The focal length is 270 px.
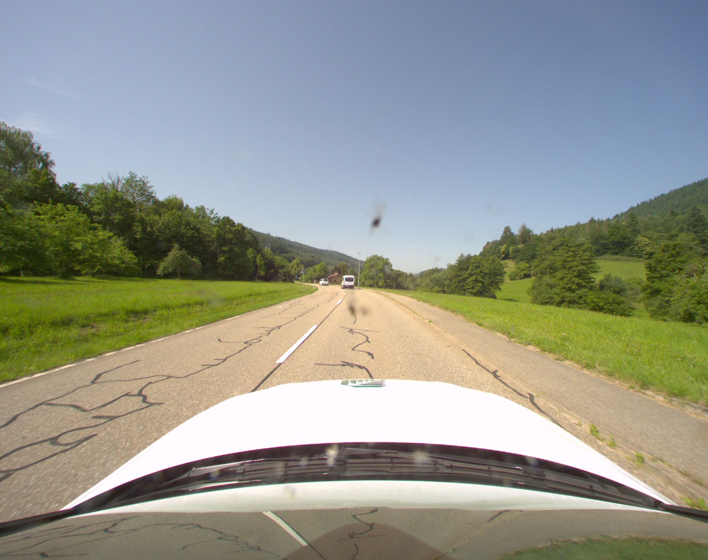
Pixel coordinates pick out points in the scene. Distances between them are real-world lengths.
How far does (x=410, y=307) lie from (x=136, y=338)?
10.3 m

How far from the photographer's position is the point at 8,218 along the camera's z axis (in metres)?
20.5

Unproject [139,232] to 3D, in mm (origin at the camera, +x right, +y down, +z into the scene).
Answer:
(-39173, -8586, 50663)

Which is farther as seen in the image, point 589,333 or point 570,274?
point 570,274

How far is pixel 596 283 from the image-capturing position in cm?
6965

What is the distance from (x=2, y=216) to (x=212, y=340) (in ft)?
82.1

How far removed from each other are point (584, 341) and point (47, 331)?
12187 mm

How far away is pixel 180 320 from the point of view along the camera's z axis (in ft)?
31.8

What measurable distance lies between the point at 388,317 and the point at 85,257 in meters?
34.9

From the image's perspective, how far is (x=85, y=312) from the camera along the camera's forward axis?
789 centimetres

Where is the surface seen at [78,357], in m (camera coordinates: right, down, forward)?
(-5.31, 1.46, 5.42)

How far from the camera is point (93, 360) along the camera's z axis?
5.30m

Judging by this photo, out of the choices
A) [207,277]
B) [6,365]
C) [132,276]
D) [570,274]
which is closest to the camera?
[6,365]

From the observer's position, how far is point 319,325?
9042mm

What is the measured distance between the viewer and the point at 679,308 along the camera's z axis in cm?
1816

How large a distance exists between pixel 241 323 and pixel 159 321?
8.39 ft

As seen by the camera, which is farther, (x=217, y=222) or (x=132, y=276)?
(x=217, y=222)

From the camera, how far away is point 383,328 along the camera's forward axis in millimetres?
8369

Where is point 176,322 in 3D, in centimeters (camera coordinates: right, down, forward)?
(-590, 139, 924)

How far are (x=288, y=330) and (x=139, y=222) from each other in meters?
60.0

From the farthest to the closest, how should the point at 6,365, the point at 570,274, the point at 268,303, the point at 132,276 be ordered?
the point at 570,274 > the point at 132,276 > the point at 268,303 > the point at 6,365

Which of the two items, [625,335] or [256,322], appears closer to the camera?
[625,335]

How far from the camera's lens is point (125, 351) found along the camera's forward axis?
6040mm
